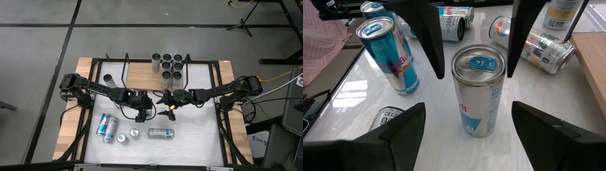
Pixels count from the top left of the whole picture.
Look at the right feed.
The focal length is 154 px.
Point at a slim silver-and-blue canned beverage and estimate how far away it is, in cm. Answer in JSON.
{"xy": [478, 90], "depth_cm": 14.0}
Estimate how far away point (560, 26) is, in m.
0.345
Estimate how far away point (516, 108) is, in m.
0.100
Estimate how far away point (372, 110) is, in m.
0.292
